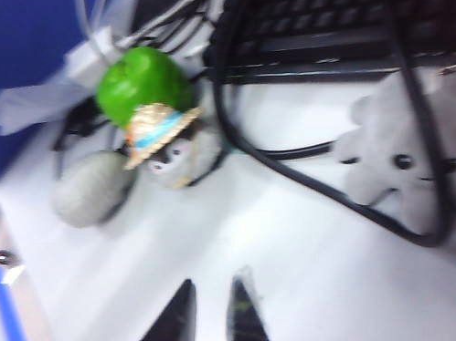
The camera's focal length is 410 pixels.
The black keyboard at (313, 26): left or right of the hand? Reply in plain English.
For the black keyboard, it's right.

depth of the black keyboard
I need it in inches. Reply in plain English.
The camera is 12.2 inches from the black keyboard.

